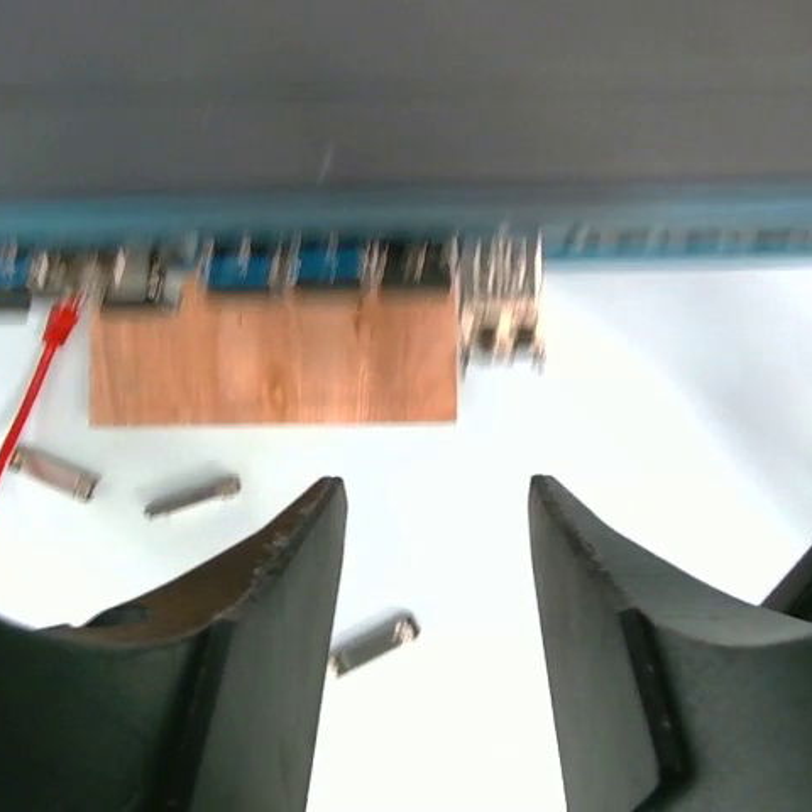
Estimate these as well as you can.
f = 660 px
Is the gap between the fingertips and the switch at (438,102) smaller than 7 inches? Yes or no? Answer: Yes.
